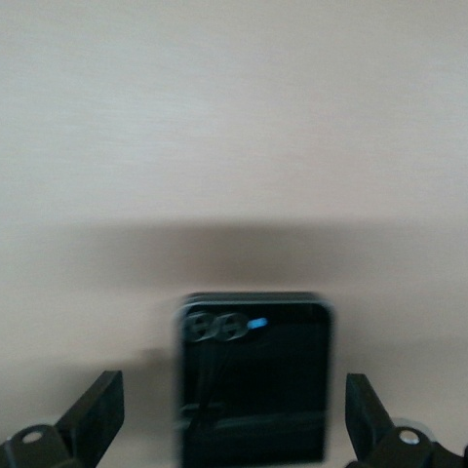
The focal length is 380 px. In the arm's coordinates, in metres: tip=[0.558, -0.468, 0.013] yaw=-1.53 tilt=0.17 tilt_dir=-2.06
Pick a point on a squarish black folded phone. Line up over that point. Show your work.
Squarish black folded phone: pixel (254, 377)
Spot straight below the gripper: (235, 381)
Error right in the image ~ 0.008 m
Error up in the image ~ 0.002 m
Image right, in the arm's axes = (cos(yaw), sin(yaw)) = (cos(-1.53), sin(-1.53)) = (0.041, -0.999)
Image up, in the arm's axes = (-sin(yaw), cos(yaw)) = (0.999, 0.041)
Move = error right * image right + error up * image up = 0.008 * (0.041, -0.999) + 0.002 * (0.999, 0.041) = (0.002, -0.008) m
Target = tip + move = (0.558, -0.468) + (0.002, -0.008) = (0.560, -0.476) m
Distance to move = sqrt(0.002**2 + (-0.008)**2) = 0.008 m
Lined up before moving (within 0.02 m)? 0.008 < 0.02, so yes
